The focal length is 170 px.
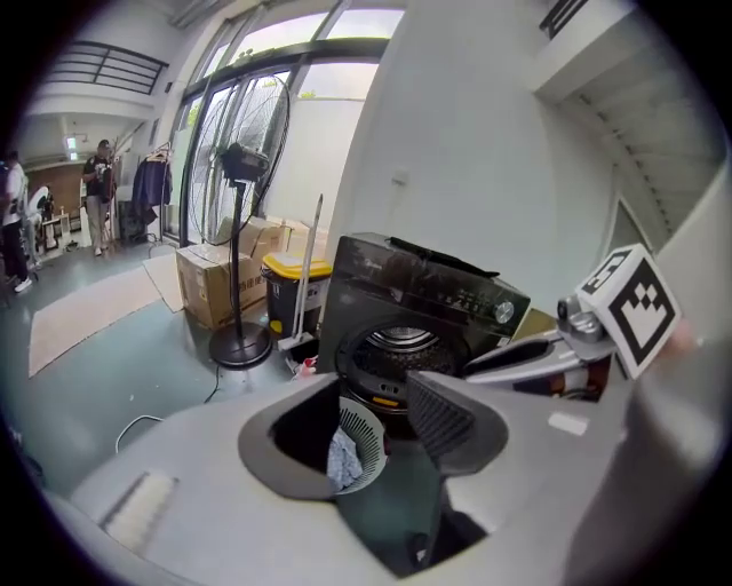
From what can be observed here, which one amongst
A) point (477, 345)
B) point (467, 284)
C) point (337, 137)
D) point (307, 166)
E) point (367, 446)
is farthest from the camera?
point (307, 166)

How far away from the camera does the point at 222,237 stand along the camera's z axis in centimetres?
110.2

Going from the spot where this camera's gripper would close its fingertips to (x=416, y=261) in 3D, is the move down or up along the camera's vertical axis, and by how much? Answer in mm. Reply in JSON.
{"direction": "up", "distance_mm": 126}

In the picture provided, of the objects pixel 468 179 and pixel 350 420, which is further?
pixel 468 179

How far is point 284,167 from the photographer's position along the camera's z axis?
1.320 m

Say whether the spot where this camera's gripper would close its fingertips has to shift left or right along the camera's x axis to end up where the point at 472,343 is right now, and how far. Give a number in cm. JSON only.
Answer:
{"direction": "right", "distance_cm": 29.4}

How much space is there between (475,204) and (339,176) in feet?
3.449

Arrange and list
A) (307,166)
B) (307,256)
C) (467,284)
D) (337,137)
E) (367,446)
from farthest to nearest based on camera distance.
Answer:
(307,166)
(337,137)
(307,256)
(367,446)
(467,284)

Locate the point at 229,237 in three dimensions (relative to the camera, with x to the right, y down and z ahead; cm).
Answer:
(-108.7, -42.5, 109.1)

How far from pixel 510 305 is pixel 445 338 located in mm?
205

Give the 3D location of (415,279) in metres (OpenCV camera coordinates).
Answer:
(0.113, -0.030, 0.411)

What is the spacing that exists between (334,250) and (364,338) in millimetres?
815

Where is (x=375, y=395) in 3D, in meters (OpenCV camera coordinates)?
(0.025, 0.404, 0.614)

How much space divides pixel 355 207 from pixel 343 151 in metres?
0.612

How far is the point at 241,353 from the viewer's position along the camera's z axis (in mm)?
854

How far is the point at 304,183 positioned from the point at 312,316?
1.159 metres

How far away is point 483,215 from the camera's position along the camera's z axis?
0.947 meters

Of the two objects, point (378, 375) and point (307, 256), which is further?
point (307, 256)

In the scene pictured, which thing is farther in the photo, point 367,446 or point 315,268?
point 315,268

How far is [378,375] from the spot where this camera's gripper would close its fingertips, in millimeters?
621

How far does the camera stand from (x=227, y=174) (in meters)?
0.529

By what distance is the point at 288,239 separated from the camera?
4.457 ft

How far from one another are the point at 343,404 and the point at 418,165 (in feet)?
4.366

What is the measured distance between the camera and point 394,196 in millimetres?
1012

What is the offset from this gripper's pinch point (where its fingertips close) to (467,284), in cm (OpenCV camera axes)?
(23.5, -7.3, 28.5)

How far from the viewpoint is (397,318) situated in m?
0.464

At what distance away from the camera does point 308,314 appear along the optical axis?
3.674 feet
